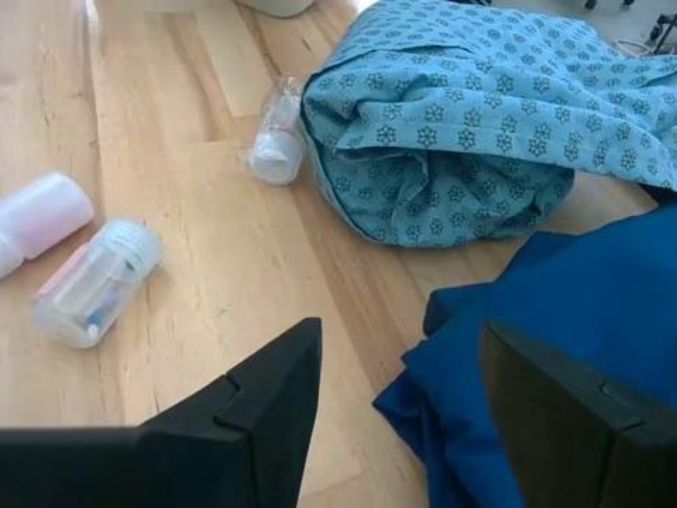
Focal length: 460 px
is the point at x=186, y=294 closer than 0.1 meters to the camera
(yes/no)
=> No
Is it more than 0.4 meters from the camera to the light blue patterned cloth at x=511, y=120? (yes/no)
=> No
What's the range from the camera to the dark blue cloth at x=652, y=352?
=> Approx. 0.192 meters
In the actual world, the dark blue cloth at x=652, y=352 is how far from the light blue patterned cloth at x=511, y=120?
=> Approx. 0.122 meters
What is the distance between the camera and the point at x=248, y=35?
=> Approx. 0.437 meters
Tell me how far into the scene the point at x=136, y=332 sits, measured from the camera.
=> Approx. 0.232 meters
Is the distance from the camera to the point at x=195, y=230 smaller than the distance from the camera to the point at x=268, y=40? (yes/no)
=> Yes
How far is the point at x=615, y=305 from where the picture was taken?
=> Approx. 0.202 meters
